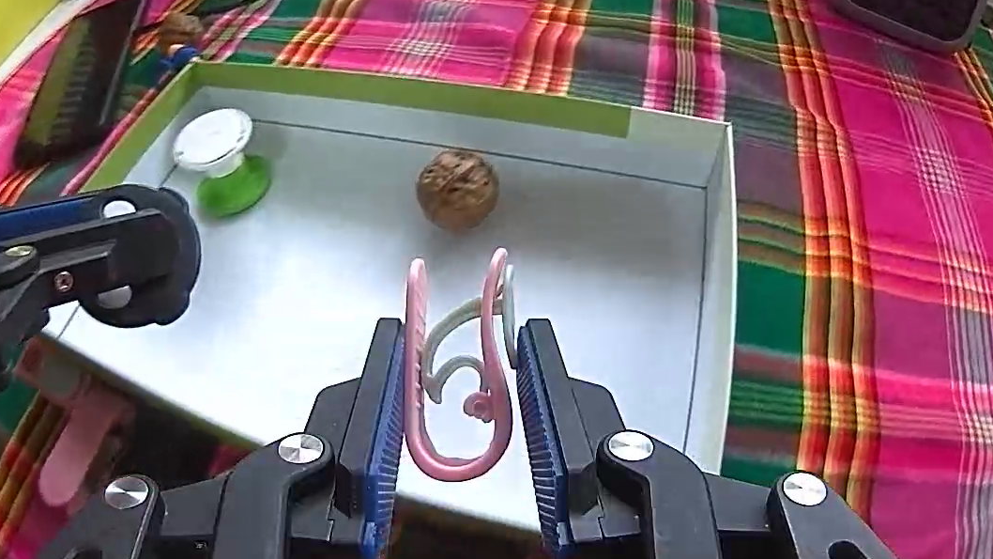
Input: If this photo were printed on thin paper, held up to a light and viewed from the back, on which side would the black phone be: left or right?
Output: Right
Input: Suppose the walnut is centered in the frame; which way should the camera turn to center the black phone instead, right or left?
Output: Left
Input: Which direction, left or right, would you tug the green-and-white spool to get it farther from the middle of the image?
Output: Left
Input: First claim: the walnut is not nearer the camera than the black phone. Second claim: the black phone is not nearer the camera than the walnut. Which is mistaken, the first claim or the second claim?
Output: The first claim
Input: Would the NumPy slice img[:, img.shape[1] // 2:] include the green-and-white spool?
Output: No
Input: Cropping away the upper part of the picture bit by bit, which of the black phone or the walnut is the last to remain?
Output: The walnut
